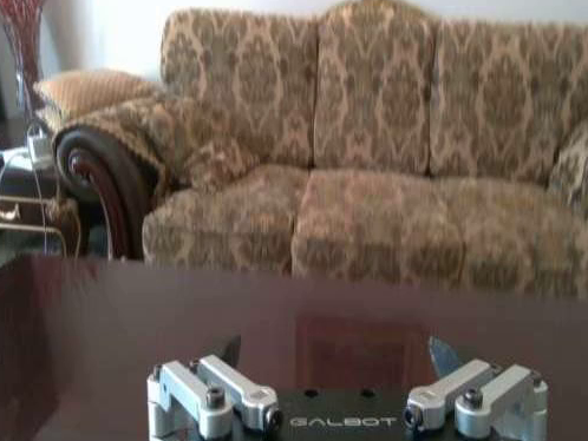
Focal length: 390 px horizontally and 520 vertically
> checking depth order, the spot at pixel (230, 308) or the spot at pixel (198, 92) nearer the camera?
the spot at pixel (230, 308)
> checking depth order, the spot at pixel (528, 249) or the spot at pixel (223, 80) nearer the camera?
the spot at pixel (528, 249)
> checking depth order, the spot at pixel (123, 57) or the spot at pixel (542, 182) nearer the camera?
the spot at pixel (542, 182)
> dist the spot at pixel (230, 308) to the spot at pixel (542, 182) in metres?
approx. 1.53 m
